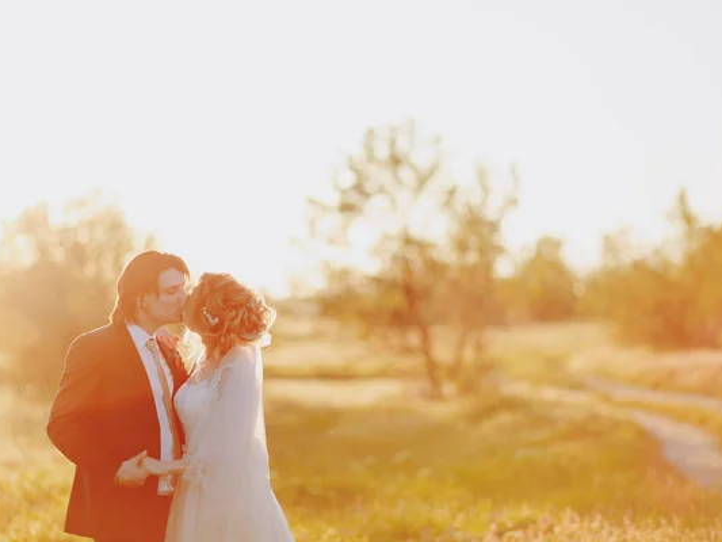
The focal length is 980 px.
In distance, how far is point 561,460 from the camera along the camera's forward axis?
729 inches

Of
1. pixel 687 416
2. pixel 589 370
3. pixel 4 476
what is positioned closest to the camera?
pixel 4 476

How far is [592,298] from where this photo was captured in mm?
71746

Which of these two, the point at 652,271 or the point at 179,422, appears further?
the point at 652,271

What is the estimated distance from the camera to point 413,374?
121ft

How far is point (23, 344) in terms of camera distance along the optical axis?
29044 millimetres

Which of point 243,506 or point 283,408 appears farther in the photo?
point 283,408

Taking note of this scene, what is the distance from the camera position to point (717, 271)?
5222 centimetres

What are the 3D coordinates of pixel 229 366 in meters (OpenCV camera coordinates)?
(-0.82, 0.59, 6.11)

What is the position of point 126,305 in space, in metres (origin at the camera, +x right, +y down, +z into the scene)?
(-1.46, 0.22, 6.13)

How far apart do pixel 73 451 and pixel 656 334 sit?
53.5 metres

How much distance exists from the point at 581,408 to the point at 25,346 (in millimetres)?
16522

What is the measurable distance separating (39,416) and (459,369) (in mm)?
17399

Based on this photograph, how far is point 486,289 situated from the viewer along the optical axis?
3333 cm

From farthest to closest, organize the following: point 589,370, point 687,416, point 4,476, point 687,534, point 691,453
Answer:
point 589,370, point 687,416, point 691,453, point 4,476, point 687,534

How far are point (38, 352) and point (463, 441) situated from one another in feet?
44.4

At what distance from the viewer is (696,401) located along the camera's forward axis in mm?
33415

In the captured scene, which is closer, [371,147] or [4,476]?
[4,476]

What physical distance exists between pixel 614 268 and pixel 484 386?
144 feet

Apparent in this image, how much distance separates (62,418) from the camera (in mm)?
5888

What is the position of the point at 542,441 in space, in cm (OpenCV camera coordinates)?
(416, 389, 2251)

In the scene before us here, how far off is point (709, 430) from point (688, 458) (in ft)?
18.5

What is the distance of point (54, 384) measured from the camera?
2953 cm
